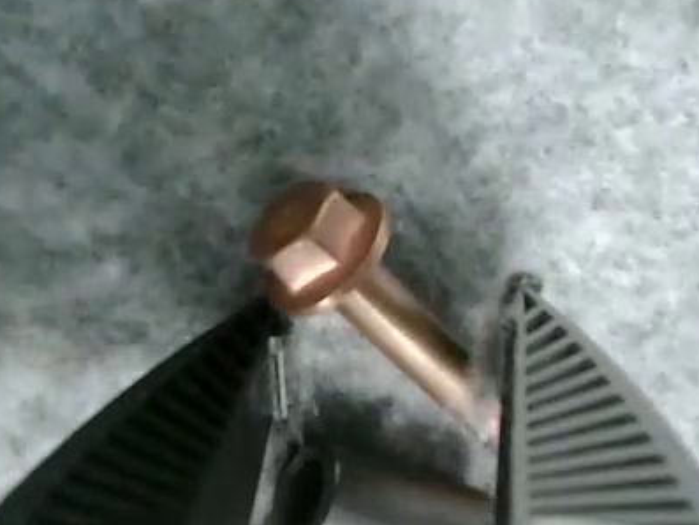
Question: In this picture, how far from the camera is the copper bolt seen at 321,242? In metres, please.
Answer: About 0.105 metres

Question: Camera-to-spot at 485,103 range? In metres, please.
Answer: About 0.119 metres

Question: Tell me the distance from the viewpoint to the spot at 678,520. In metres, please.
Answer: About 0.081 metres

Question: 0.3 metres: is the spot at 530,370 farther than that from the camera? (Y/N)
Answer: N

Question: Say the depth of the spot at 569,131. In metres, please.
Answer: About 0.126 metres

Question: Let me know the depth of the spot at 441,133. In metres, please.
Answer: About 0.118 metres

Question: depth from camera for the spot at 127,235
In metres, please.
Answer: About 0.106 metres

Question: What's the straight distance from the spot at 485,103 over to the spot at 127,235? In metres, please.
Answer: About 0.056 metres

